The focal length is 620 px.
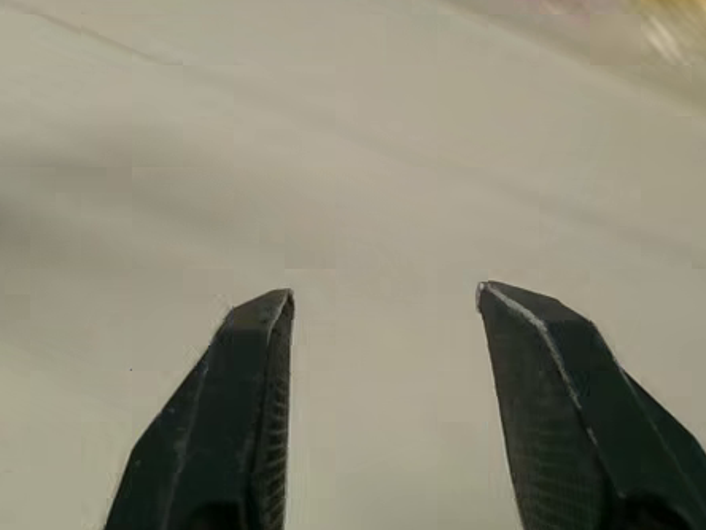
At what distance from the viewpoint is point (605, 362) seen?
70 mm

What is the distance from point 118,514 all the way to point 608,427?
0.049m

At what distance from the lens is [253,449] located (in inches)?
2.51

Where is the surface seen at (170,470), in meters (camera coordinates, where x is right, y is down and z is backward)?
(-0.018, 0.020, -0.062)

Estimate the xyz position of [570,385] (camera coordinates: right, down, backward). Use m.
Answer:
(0.023, 0.013, -0.068)

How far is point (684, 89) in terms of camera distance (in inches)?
12.48

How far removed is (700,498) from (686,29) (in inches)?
14.14

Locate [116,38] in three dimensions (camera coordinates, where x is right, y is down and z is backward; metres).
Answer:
(-0.152, -0.146, -0.390)

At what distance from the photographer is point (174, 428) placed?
0.215 feet

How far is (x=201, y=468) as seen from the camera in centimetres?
6.1

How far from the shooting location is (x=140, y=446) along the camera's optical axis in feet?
0.212

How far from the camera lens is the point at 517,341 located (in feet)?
0.270

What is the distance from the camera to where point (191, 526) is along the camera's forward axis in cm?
5.8

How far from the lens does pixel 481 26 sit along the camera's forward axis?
37.3cm

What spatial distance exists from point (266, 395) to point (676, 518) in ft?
0.138

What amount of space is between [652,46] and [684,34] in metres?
0.020
